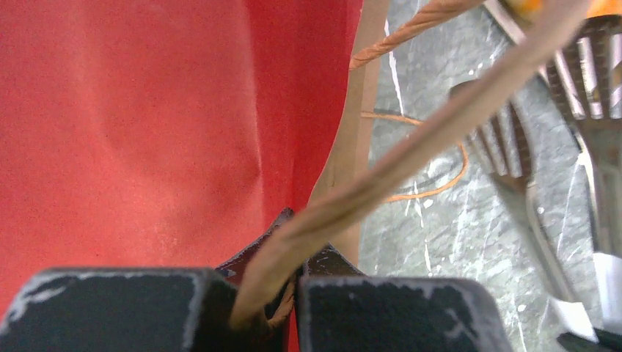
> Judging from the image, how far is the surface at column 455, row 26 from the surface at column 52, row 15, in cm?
30.0 cm
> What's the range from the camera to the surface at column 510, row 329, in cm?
30.0 cm
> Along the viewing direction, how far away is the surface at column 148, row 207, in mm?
222 mm
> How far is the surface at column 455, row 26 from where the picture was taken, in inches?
10.7 in
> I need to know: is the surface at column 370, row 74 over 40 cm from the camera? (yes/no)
no
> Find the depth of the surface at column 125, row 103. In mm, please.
214 mm
